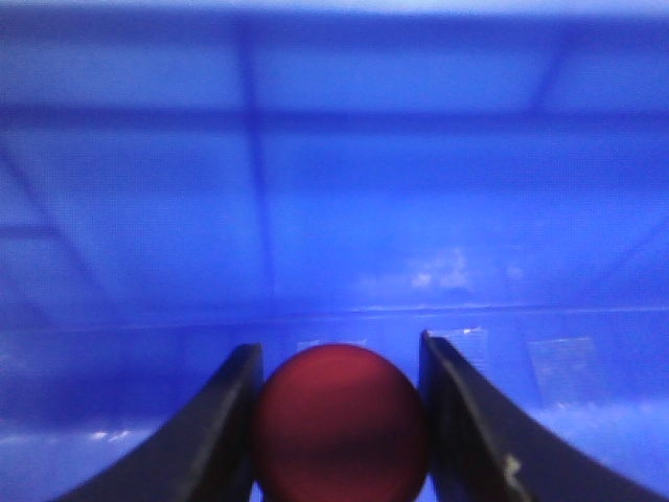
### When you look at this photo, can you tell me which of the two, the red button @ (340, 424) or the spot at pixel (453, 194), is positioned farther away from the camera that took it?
spot at pixel (453, 194)

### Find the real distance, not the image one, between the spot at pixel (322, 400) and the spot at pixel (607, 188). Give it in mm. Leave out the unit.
123

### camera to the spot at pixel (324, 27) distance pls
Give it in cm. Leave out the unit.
11

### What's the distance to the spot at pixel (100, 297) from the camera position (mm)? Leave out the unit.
204

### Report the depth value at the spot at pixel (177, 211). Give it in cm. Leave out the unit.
16

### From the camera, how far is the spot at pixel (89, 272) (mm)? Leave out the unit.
188

